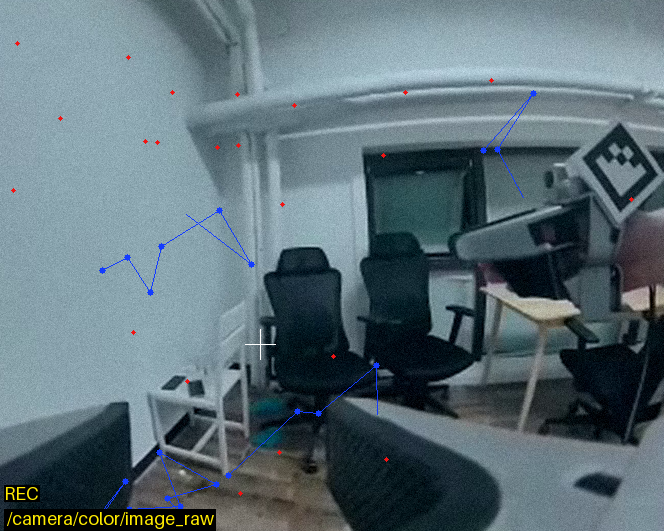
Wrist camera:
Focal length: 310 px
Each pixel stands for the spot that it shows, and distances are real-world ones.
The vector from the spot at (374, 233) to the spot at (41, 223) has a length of 2.4 metres.
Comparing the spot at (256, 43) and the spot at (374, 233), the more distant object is the spot at (374, 233).
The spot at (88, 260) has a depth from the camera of 1.0 metres.
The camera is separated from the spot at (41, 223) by 0.7 metres.
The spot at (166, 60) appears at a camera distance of 1.5 metres.
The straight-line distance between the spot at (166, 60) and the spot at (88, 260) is 1.4 metres.
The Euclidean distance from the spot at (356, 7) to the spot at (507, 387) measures 3.2 metres.
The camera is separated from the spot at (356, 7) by 2.1 metres.
